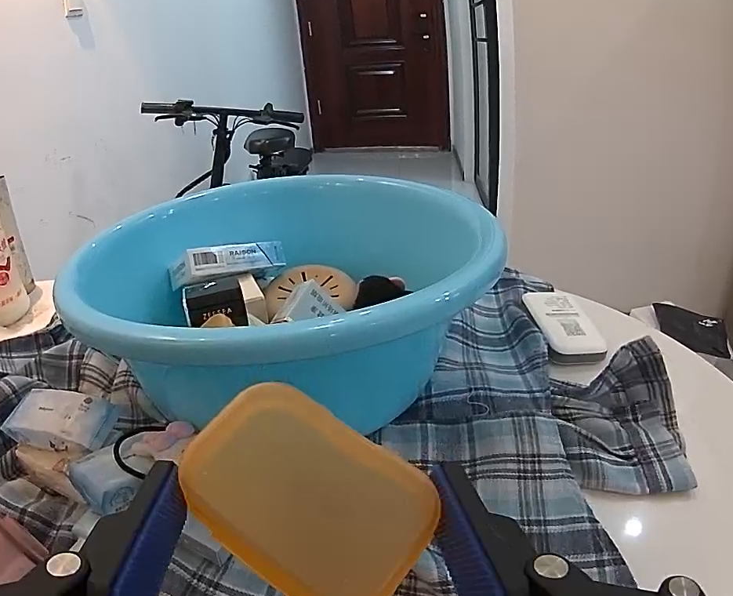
The distance between the lens and the spot at (x=554, y=579) is 7 cm.
In this image, the depth of the spot at (x=433, y=196) is roughly 38 cm.
The spot at (x=664, y=267) is at a depth of 152 cm.
The camera is separated from the spot at (x=273, y=161) by 182 cm.
The spot at (x=636, y=373) sits 32 cm from the camera.
The Euclidean distance from the spot at (x=433, y=196) to the spot at (x=554, y=579) measures 34 cm.
The estimated depth of the spot at (x=499, y=236) from the camera is 29 cm.
